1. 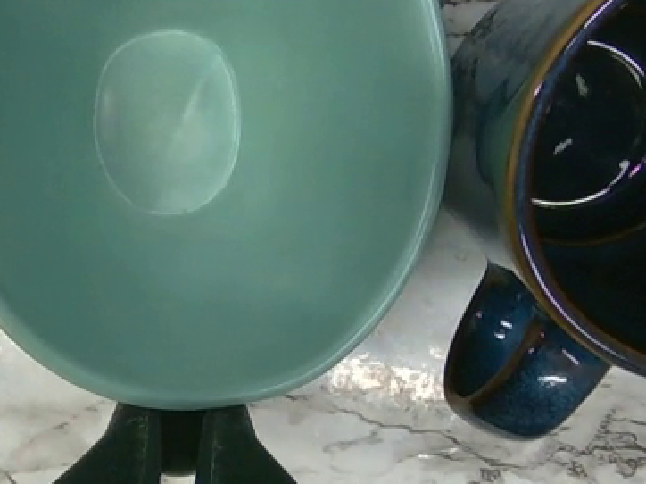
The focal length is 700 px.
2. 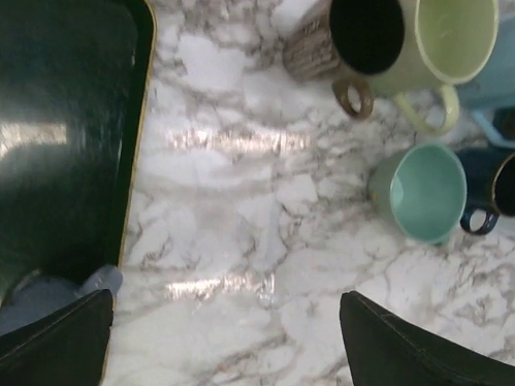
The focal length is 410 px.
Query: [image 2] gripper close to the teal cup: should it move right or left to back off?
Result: left
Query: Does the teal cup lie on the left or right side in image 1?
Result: left
